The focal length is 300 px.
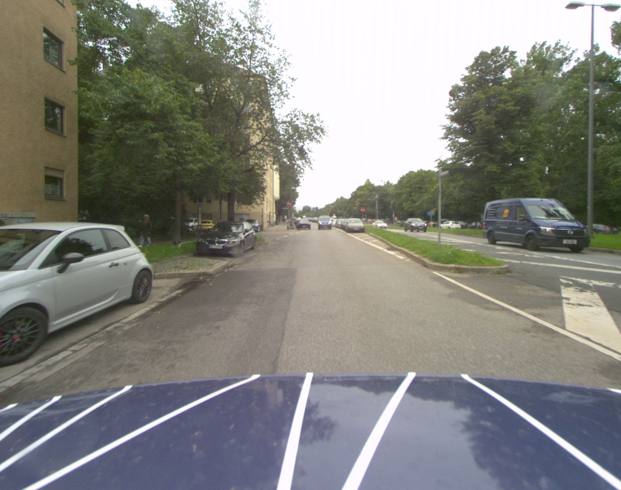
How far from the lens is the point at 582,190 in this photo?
44359 mm

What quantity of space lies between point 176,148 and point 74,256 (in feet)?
20.2

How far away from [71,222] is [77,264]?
11364mm

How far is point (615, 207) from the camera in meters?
40.5

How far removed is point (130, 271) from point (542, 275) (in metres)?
9.42

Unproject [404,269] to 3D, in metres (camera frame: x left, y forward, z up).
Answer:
(-2.76, 8.96, -0.71)

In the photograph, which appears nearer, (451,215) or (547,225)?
(547,225)

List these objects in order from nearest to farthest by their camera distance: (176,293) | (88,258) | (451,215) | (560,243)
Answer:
(88,258), (176,293), (560,243), (451,215)

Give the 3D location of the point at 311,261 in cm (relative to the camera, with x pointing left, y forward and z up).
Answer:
(-4, 1126, -58)

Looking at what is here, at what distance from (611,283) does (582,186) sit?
5053 centimetres

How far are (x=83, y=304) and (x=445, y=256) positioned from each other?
322 inches

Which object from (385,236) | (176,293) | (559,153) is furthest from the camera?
(559,153)

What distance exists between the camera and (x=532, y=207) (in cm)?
1460

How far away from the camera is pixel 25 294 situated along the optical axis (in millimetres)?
3450

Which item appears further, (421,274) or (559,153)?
(559,153)

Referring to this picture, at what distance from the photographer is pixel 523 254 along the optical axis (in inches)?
489

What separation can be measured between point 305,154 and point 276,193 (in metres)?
49.0

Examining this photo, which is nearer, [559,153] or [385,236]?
[385,236]

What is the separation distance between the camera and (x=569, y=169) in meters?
45.1

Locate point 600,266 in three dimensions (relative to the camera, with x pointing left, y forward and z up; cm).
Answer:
(-905, 948, -64)

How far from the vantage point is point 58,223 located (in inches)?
498

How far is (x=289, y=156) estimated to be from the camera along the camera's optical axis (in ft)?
64.7

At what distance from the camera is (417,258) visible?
10088 mm
